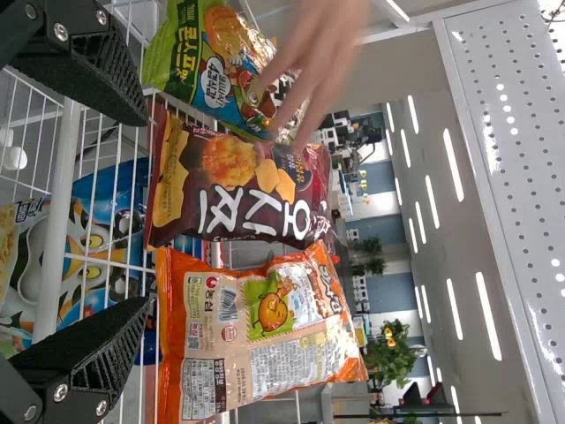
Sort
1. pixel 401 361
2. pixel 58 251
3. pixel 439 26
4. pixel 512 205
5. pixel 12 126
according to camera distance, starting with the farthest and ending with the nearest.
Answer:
1. pixel 401 361
2. pixel 12 126
3. pixel 439 26
4. pixel 512 205
5. pixel 58 251

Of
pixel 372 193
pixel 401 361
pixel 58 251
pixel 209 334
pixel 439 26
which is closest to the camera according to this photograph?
pixel 58 251

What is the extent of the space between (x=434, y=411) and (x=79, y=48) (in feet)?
17.545

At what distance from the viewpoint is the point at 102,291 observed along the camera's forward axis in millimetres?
411

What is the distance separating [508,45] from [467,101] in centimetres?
9.5

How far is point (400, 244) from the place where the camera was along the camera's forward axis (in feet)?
24.419

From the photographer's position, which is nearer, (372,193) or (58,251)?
(58,251)

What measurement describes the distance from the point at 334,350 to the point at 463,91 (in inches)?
14.13

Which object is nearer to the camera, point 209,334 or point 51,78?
point 51,78

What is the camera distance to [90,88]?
127 millimetres

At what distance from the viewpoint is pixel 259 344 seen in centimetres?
31.8

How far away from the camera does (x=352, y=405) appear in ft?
17.859

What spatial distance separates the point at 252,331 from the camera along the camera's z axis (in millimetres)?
315

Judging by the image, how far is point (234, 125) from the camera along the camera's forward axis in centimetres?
44.3

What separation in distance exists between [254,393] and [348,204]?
25.650 ft

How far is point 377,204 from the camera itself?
25.512 ft

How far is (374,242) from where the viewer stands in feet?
24.956

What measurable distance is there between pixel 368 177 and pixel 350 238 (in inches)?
57.19

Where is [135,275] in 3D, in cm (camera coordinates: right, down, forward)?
(-18.5, 8.0, 42.5)

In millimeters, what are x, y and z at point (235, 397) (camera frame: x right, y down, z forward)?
(-45, 165, 305)

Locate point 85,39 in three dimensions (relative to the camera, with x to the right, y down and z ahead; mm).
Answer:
(-66, -56, 114)

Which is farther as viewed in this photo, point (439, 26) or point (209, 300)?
point (439, 26)

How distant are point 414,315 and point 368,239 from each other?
180.8 centimetres
